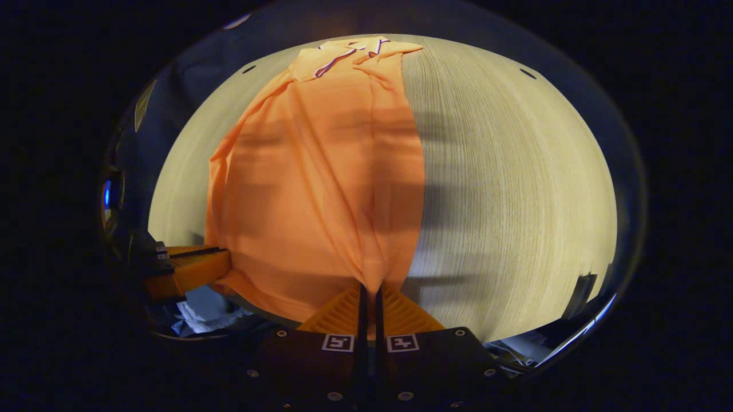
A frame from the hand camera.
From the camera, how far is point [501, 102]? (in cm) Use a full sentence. Point [501, 102] has a depth from the camera of 16.6 centimetres.
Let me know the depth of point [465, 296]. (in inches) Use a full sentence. Along the camera's viewing axis, point [465, 296] is 5.1 inches out.
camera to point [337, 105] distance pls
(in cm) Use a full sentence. Point [337, 105] lies at roughly 17.5 centimetres from the camera.
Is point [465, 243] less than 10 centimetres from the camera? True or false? False.
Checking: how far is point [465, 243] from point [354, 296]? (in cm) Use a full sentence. Between point [465, 243] and point [354, 296], the distance is 10.2 centimetres.
